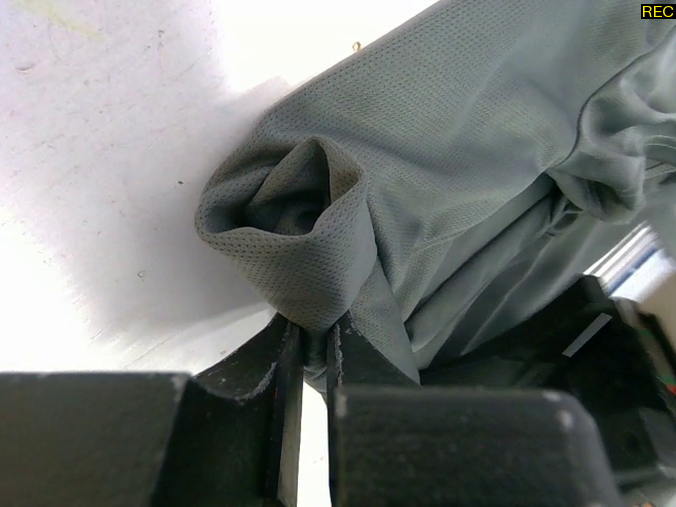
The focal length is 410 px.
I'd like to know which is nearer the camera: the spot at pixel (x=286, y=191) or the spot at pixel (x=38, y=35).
the spot at pixel (x=38, y=35)
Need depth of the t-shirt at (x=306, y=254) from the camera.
103 mm
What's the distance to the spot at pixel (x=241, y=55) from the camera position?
100 mm
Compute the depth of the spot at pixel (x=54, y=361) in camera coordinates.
116 mm
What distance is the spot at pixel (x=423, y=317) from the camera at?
203 mm
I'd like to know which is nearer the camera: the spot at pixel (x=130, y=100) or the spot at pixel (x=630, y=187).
the spot at pixel (x=130, y=100)
